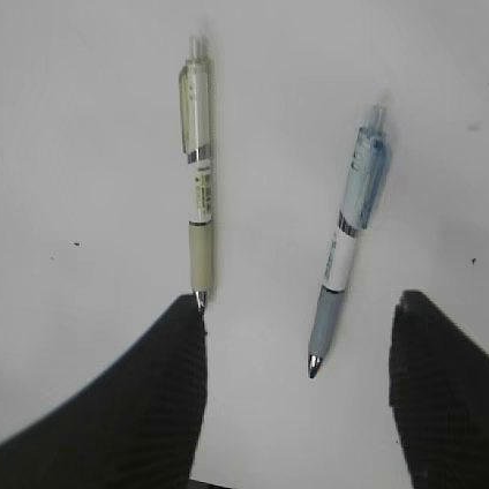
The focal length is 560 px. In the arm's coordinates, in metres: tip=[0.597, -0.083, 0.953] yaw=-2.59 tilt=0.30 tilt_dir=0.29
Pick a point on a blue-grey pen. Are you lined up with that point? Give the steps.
Blue-grey pen: at (369, 163)
Spot straight below the gripper: (385, 131)
Gap right in the picture ≈ -0.006 m
Gap up in the picture ≈ -0.015 m
Picture right, in the arm's axes = (cos(yaw), sin(yaw)) = (cos(-2.59), sin(-2.59)) = (-0.852, -0.524)
Picture up, in the arm's axes = (-sin(yaw), cos(yaw)) = (0.524, -0.852)
Move = gap right * picture right + gap up * picture up = -0.006 * (-0.852, -0.524) + (-0.015) * (0.524, -0.852) = (-0.003, 0.016) m
Target = tip + move = (0.597, -0.083) + (-0.003, 0.016) = (0.594, -0.067) m
Length of the move = sqrt((-0.003)^2 + 0.016^2) = 0.016 m
Lined up (within 0.02 m)? 0.016 < 0.02, so yes
